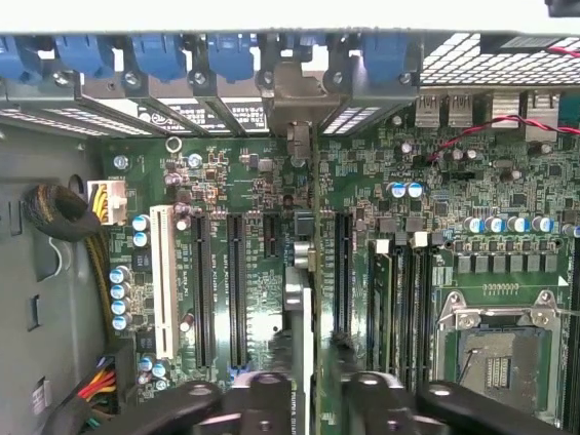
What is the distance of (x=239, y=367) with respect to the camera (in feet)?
0.78

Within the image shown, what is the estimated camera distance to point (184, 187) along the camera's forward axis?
23.0 centimetres

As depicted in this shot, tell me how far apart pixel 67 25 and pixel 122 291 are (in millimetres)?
176

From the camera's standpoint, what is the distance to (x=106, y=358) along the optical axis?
8.46 inches

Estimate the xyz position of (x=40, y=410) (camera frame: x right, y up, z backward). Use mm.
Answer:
(-112, -87, -179)

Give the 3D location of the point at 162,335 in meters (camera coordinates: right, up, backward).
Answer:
(-0.071, -0.066, -0.224)

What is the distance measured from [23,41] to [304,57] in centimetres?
7.7

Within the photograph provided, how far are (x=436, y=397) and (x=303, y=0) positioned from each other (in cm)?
9.4

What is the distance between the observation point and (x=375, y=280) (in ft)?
0.77

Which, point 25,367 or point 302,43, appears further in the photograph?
point 25,367

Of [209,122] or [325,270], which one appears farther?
[325,270]

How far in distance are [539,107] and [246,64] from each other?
164 millimetres

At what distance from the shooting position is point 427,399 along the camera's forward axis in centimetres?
9.6

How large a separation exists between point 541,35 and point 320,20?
4.6 cm

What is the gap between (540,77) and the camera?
0.18 meters

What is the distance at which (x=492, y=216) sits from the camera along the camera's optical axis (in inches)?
9.24

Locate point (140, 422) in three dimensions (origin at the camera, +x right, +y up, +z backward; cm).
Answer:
(-3.2, -4.4, -8.5)

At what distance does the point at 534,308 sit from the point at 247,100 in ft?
0.69

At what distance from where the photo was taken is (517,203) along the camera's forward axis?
0.23 m

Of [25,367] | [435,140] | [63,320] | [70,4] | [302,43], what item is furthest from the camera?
[435,140]

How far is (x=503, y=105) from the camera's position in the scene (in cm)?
20.1

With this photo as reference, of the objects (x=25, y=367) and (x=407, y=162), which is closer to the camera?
(x=25, y=367)

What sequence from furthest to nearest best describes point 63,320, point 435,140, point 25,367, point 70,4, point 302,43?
point 435,140 → point 63,320 → point 25,367 → point 302,43 → point 70,4
